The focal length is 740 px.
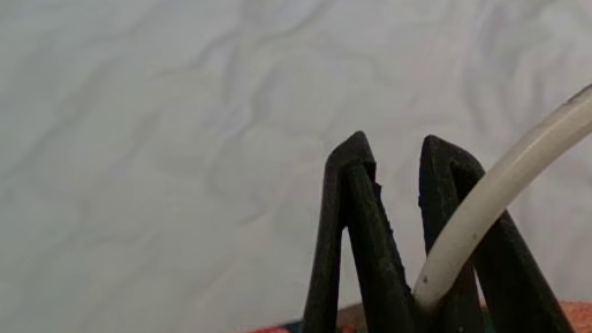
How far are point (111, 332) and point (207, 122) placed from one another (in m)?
0.164

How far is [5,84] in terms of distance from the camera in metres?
0.605

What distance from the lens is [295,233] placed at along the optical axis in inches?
19.86

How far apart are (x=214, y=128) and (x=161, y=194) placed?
0.203 ft

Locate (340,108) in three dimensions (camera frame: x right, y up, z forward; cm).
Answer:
(3.3, 4.2, 54.1)

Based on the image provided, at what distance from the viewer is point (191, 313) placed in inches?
19.46

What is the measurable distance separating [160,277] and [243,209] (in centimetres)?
7.2

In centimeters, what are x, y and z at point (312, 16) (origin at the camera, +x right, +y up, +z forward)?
(1.4, 11.6, 58.2)

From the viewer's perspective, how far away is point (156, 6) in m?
0.615

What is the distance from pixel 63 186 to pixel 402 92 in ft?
0.840

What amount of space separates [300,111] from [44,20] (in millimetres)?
237

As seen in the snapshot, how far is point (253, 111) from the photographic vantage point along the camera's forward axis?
0.554 metres

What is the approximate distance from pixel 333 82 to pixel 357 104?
0.027 m

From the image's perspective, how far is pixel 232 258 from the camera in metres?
0.505

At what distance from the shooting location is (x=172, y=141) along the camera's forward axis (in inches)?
21.87

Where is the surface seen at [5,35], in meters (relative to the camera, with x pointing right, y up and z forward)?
(-0.236, 0.107, 0.628)

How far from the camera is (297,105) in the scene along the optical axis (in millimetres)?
548

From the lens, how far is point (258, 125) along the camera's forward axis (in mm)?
548
